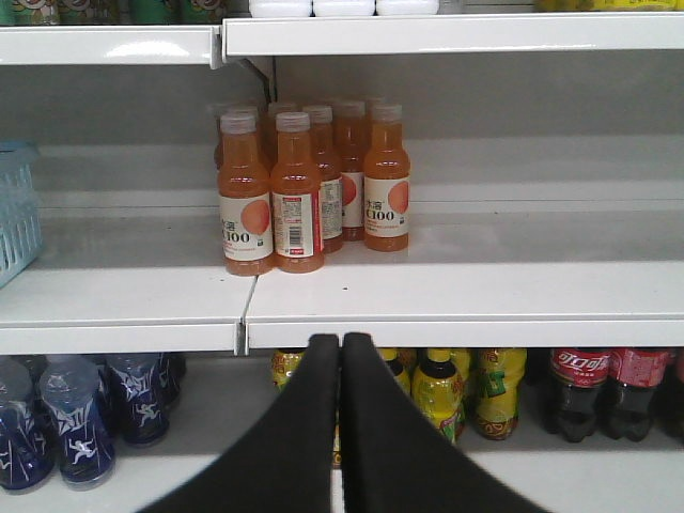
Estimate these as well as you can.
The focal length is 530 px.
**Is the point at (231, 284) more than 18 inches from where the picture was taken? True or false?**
True.

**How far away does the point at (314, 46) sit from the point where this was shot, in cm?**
45.5 centimeters.

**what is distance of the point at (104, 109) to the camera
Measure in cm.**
82.9 centimeters.

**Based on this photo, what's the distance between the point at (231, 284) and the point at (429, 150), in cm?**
40.1 centimeters.

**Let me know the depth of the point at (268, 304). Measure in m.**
0.604 meters.

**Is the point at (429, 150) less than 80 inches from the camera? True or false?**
True.

